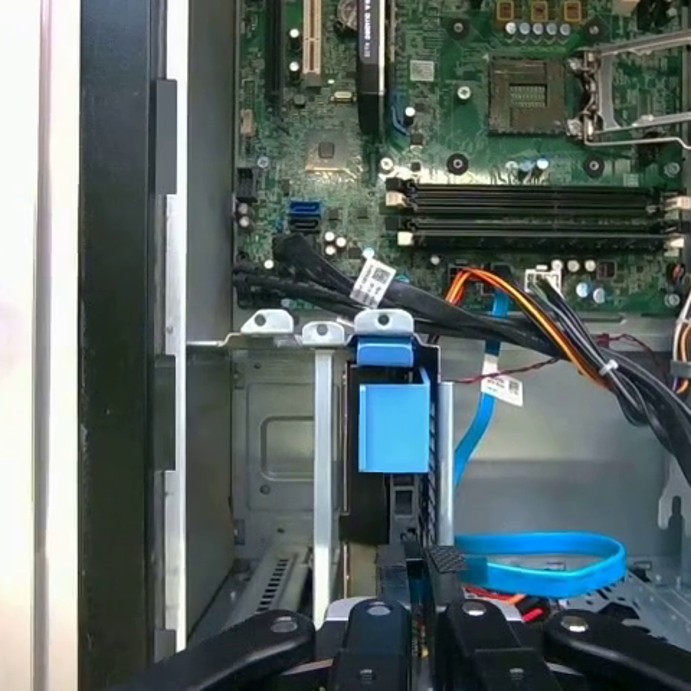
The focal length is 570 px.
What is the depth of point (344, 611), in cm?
11.8
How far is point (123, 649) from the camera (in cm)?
15.0
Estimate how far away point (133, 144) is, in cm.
15.0
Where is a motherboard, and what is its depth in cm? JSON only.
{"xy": [406, 140], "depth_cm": 30.9}
